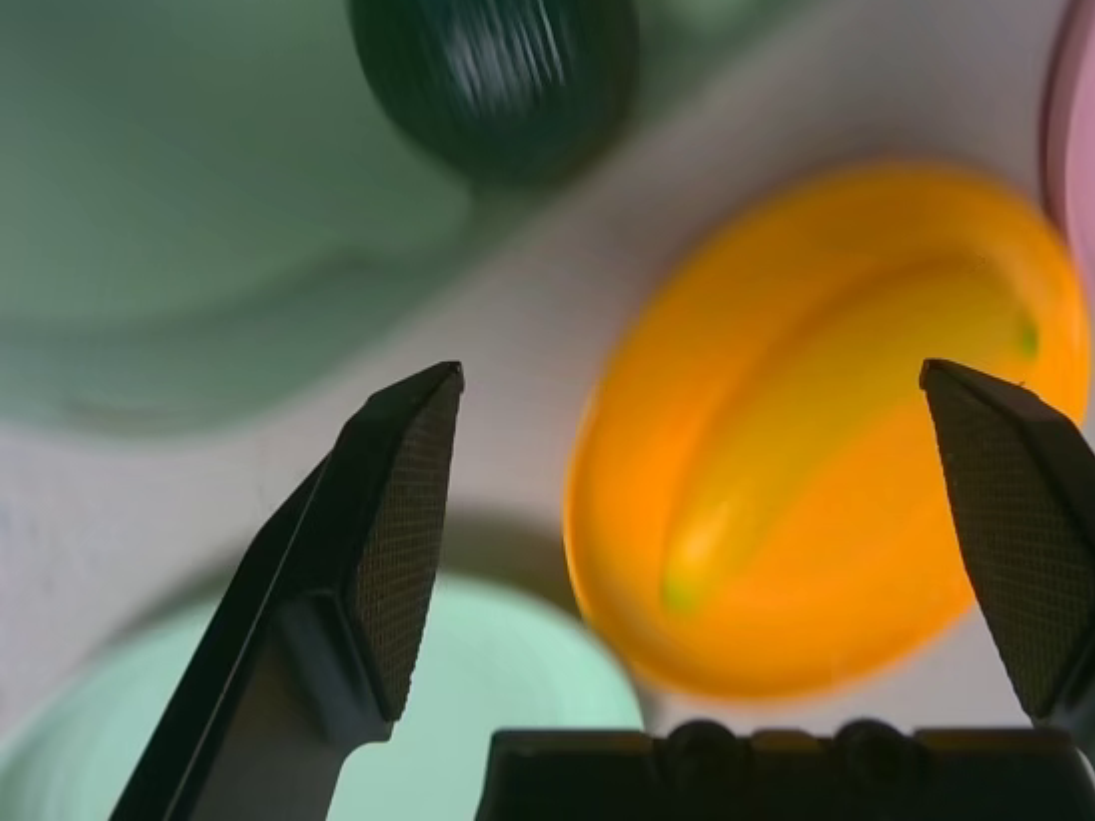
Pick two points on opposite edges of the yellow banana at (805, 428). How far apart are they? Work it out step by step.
Actual size ≈ 13.7 cm
Edges: (670, 530), (1003, 281)
Size in pixels = √((1003 - 670)² + (530 - 281)²) = 416 px
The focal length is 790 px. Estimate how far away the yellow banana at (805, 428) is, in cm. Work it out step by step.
Depth = focal length × actual size / size in pixels = 790 × 13.7 / 416 = 26.0 cm
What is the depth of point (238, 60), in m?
0.185
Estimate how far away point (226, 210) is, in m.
0.196
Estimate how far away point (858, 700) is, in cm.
32.0
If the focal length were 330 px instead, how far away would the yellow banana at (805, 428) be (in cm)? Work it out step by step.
Depth = focal length × actual size / size in pixels = 330 × 13.7 / 416 = 10.9 cm
